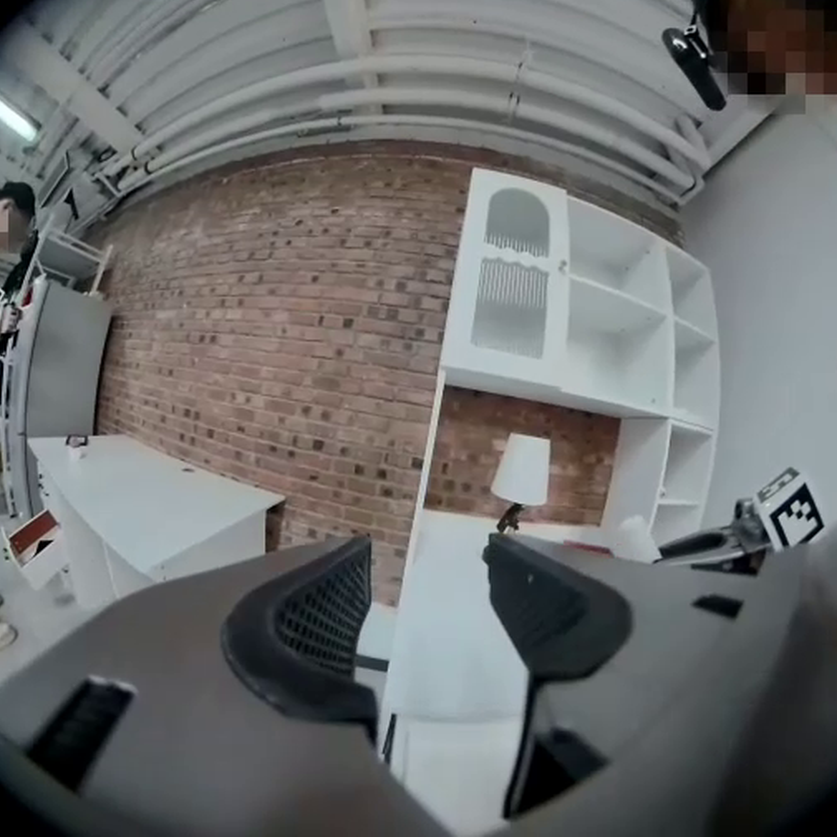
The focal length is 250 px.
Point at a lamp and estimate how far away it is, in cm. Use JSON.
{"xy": [521, 481], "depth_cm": 61.2}
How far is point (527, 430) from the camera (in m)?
0.886
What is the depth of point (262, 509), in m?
0.756
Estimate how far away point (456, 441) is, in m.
0.888
